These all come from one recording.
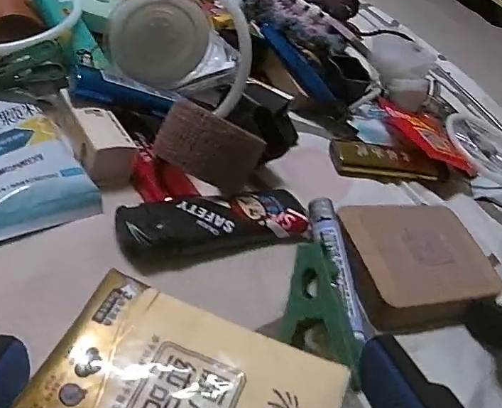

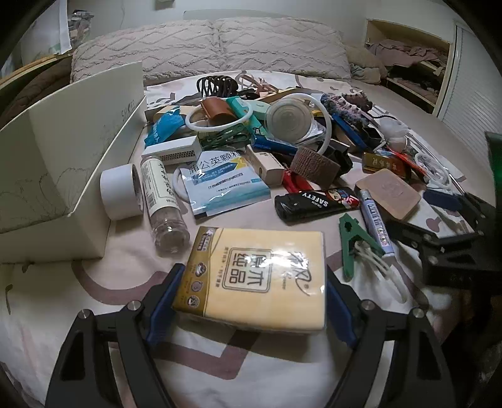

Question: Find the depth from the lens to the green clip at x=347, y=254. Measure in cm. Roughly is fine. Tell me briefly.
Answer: Somewhere near 12 centimeters.

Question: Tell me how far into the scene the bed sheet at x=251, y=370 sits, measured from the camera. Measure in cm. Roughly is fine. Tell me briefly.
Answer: About 8 centimeters from the camera.

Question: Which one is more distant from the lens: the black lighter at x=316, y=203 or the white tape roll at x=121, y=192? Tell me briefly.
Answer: The black lighter, it's more distant.

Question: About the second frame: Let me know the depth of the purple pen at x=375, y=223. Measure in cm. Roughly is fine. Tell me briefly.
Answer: Roughly 13 centimeters.

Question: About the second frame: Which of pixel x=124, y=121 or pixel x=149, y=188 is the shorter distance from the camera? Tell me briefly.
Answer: Pixel x=149, y=188 is closer.

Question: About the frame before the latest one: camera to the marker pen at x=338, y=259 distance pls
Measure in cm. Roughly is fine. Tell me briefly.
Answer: Looks like 16 centimeters.

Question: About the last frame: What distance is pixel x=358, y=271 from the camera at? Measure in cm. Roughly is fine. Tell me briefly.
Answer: Maybe 12 centimeters.

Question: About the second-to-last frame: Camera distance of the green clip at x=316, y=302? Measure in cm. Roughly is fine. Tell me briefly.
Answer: About 14 centimeters.

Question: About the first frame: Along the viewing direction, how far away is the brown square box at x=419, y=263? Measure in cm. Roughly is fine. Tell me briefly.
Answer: Close to 18 centimeters.

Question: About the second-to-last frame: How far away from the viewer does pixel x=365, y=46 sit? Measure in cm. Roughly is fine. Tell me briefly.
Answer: Depth: 32 centimeters.

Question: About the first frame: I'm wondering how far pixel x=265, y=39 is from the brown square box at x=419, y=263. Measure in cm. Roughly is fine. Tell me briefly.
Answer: Approximately 17 centimeters.

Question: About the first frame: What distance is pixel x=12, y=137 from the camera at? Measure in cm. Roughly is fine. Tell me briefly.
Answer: 16 centimeters.

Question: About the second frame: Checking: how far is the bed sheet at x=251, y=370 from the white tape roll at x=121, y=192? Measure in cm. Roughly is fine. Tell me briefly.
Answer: Estimated: 14 centimeters.

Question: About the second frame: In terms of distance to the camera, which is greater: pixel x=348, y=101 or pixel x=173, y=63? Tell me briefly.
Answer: pixel x=173, y=63

